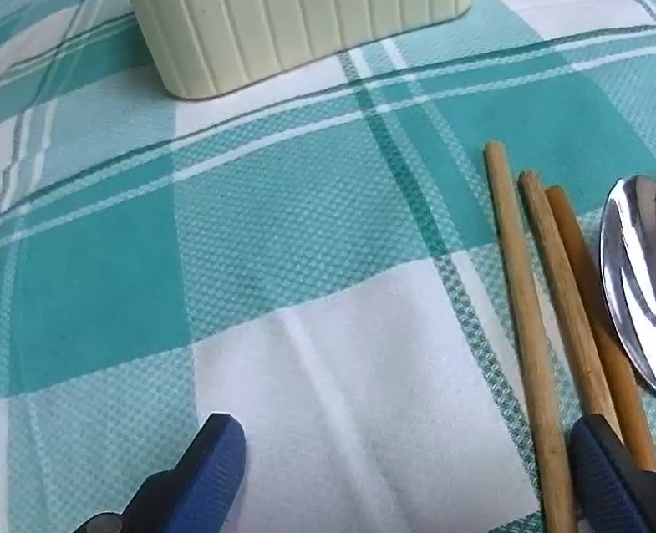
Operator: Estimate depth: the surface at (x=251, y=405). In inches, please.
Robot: 5 inches
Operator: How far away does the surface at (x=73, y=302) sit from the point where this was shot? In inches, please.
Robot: 6 inches
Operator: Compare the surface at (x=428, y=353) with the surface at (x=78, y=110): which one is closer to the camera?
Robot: the surface at (x=428, y=353)
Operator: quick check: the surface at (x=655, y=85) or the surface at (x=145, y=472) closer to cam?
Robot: the surface at (x=145, y=472)
